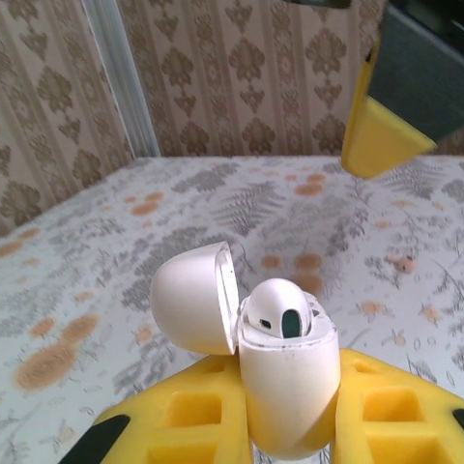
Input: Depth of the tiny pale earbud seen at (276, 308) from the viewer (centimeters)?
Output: approximately 7.3 centimeters
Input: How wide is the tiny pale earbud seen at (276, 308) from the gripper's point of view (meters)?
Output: approximately 0.013 meters
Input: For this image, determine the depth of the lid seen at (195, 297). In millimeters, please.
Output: approximately 69 millimeters
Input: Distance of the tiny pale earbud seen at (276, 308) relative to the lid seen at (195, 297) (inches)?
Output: approximately 0.6 inches
